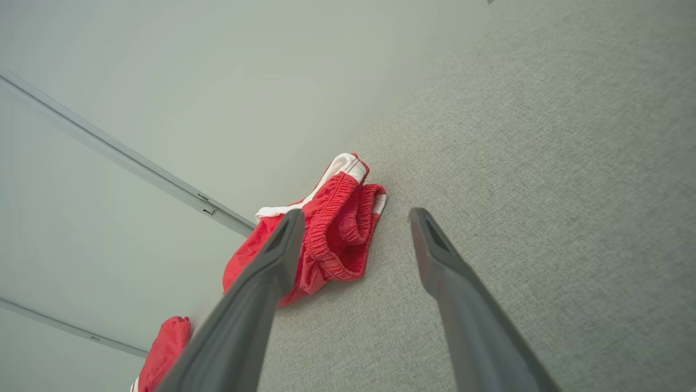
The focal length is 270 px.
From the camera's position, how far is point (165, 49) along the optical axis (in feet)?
2.02

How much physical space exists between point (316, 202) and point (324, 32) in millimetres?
546

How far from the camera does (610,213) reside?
135 mm

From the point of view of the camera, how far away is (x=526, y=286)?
14.7 centimetres

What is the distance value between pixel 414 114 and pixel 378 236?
0.567ft

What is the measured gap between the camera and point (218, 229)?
2.910ft

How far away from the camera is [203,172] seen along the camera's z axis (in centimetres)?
78.7

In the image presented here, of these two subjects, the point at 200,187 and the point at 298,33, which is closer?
the point at 298,33

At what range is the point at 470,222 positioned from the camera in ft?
0.61

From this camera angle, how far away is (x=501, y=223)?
0.17 m

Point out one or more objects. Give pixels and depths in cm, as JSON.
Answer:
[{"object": "red shorts", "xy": [326, 227], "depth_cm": 21.3}]

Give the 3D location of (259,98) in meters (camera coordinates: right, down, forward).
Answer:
(-0.227, -0.249, 0.693)

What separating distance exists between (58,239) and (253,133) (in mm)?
760

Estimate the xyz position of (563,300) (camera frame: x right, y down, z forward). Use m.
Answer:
(0.110, 0.054, 0.134)

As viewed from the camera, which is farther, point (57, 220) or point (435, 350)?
point (57, 220)

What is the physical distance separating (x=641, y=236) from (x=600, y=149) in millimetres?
55

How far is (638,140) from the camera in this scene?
14.0cm

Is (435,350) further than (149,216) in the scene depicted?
No
